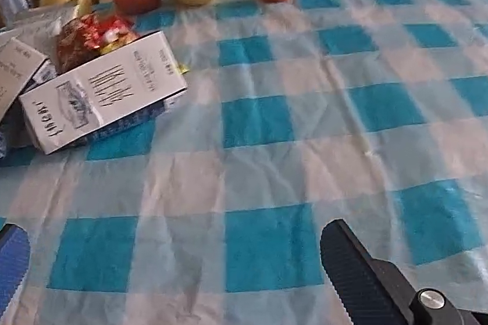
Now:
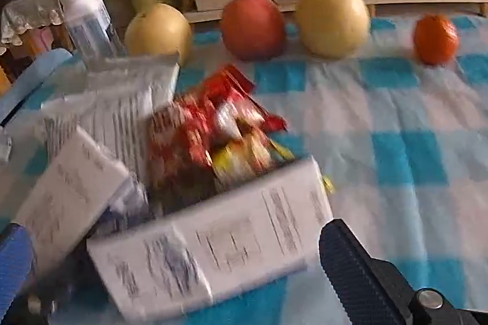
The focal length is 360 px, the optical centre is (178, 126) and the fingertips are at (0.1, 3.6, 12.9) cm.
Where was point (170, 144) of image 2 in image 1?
[72, 42]
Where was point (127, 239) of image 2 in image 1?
[45, 86]
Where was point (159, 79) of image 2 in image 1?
[65, 14]
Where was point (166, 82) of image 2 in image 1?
[70, 14]
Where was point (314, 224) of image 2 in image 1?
[165, 73]
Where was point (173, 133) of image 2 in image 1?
[73, 35]
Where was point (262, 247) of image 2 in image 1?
[132, 87]
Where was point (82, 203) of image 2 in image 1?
[15, 78]
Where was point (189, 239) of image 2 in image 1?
[85, 84]
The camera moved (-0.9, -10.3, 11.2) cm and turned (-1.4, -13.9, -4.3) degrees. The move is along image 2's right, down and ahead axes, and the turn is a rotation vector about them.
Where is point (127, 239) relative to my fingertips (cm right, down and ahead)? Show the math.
In image 1: (45, 86)
Lens distortion: small
With the camera's turn undone = (45, 86) rotated by (1.4, 13.9, 4.3) degrees = (141, 73)
Parallax in y = 73 − 239 = -166 px
Pixels from centre = 73 − 126 = -53 px
Depth = (focal length × move down − pixels from centre × move ahead) ÷ parallax = (360 × (-10.3) − (-53) × 11.2) ÷ (-166) = (-3708 − (-593.6)) ÷ (-166) = -3114.4 ÷ (-166) = 18.8 cm
Right of the camera ≈ -2.8 cm
Down from the camera ≈ 6.2 cm
Offset = (right, down, depth) − fingertips = (-2.8, 6.2, 18.8) − (0.1, 3.6, 12.9) = (-2.9, 2.6, 5.9) cm
Between the fingers? no
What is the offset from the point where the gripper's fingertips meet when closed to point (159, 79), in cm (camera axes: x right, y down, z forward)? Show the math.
In image 1: (65, 14)
Lens distortion: too large to triangulate
Estimated depth ≈ 27.9 cm
Right of the camera = (x − centre x) × depth ÷ focal length = (159 − 178) × 27.9 ÷ 360 = -1.5 cm
Down from the camera = (y − centre y) × depth ÷ focal length = (79 − 126) × 27.9 ÷ 360 = -3.6 cm
Offset = (right, down, depth) − fingertips = (-1.5, -3.6, 27.9) − (0.1, 3.6, 12.9) = (-1.6, -7.2, 15.0) cm
Between the fingers? no
